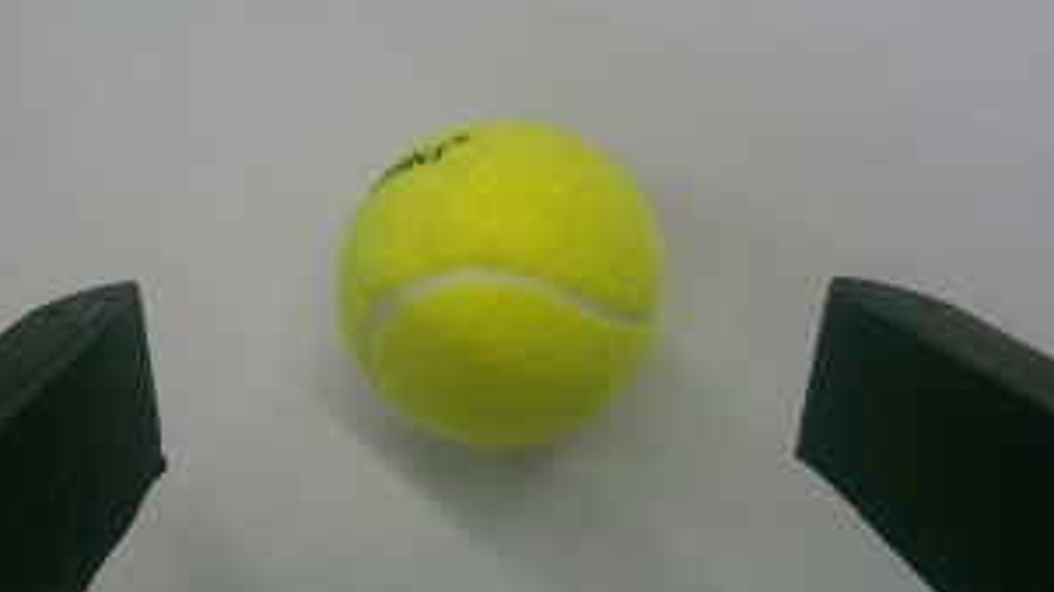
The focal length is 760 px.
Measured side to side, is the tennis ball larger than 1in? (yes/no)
yes
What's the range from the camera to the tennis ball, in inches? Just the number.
5.1
